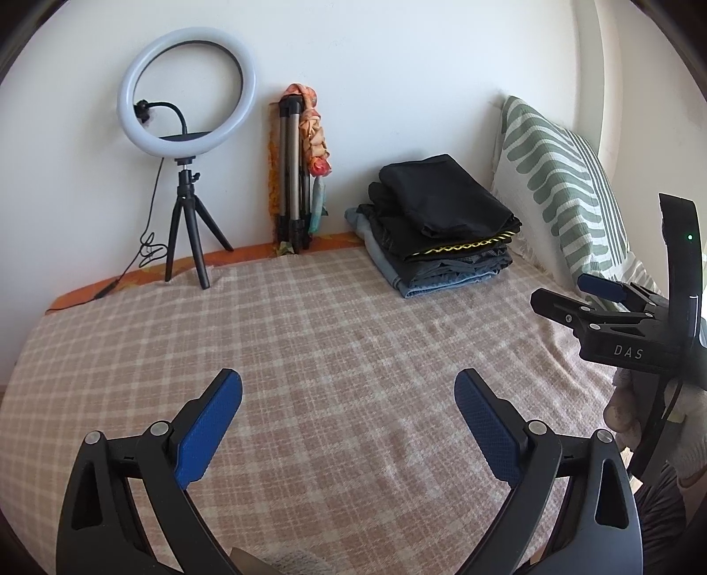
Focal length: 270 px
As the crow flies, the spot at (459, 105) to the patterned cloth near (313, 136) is 16.1 inches.
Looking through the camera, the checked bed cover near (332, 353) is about 12.5 inches away.
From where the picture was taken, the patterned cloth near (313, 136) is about 16.1 inches away.
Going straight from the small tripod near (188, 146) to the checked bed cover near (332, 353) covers 15.4 inches.
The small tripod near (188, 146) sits 13.3 inches from the camera.
